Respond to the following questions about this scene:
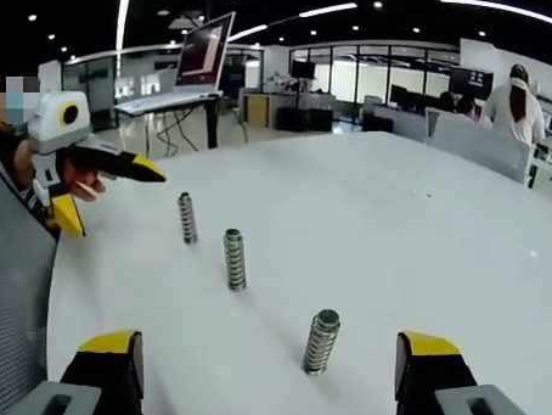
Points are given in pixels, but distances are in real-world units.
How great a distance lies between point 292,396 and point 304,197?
310 mm

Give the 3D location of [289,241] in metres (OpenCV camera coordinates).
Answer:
(0.016, 0.039, 0.292)

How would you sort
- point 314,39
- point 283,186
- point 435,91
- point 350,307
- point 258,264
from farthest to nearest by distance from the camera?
point 314,39, point 435,91, point 283,186, point 258,264, point 350,307

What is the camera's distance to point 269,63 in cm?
554.2

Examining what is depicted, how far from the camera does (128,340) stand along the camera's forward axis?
7.3cm

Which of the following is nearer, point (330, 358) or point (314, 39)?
point (330, 358)

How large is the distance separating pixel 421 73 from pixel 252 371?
19.156 ft

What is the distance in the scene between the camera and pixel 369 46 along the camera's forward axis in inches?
184.14

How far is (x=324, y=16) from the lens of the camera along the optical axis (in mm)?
4244

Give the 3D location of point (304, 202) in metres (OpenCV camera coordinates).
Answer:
(0.043, -0.008, 0.389)

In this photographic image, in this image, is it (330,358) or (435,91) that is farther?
(435,91)

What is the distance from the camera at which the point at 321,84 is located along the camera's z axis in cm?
550.5

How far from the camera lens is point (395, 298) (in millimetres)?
209

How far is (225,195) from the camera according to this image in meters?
0.408

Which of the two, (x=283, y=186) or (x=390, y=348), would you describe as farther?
(x=283, y=186)

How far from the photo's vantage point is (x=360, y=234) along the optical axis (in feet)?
1.017

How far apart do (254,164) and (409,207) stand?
328 millimetres

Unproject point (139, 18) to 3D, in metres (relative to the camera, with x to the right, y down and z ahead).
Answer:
(-2.791, -4.110, 3.801)

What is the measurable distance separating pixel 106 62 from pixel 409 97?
632.3 centimetres

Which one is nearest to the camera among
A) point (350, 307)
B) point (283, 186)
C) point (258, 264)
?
point (350, 307)

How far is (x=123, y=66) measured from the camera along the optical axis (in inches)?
171.75

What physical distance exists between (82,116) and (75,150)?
1.72 inches

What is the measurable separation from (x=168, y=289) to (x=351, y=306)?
0.166 metres
